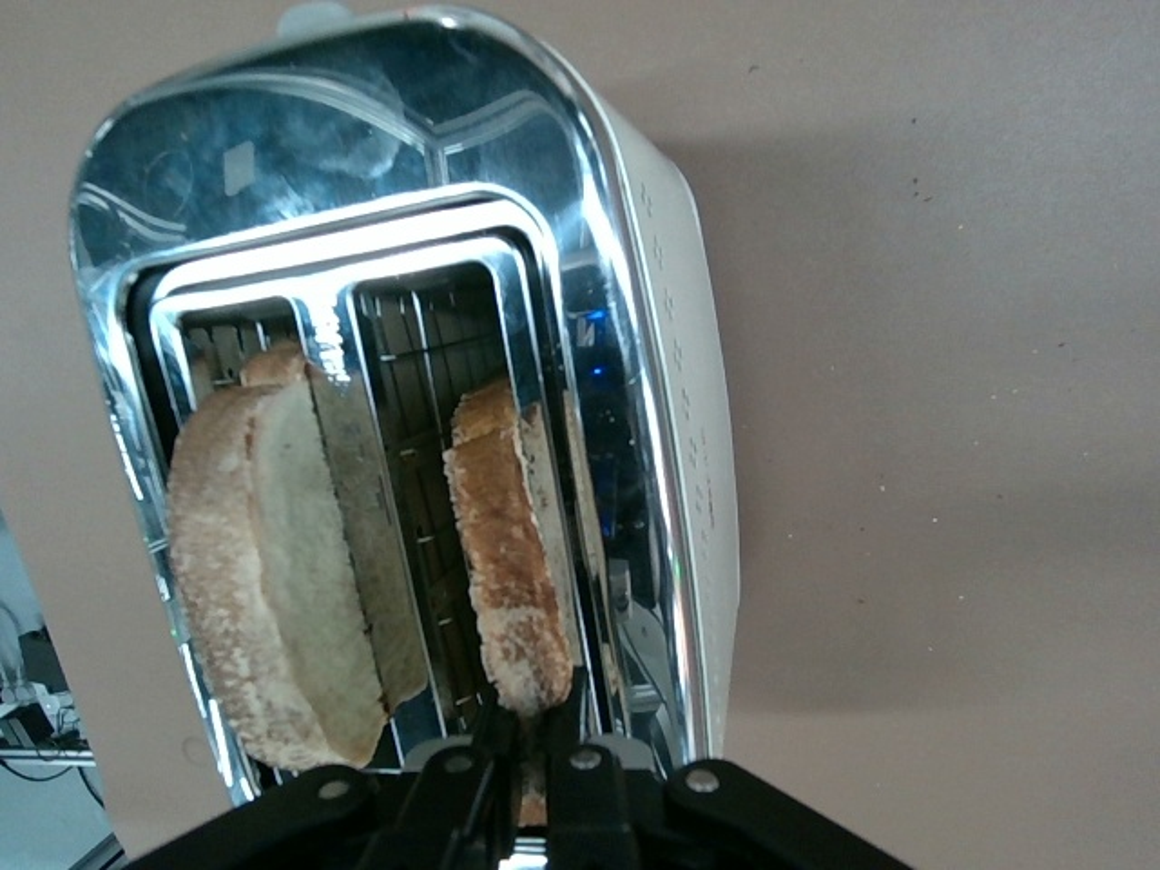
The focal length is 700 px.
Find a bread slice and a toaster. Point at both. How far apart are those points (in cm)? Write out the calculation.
Bread slice: pixel (260, 557), depth ≈ 14.1 cm
Toaster: pixel (401, 194), depth ≈ 15.1 cm
Offset across the image ≈ 8.1 cm
Depth offset = 15.1 − 14.1 = 1.0 cm
Total distance = √(offset across the image² + depth offset²) = √(8.1² + 1.0²) = 8.2 cm
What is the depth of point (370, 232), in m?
0.155
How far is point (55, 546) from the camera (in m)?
0.459
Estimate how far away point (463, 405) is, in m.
0.166
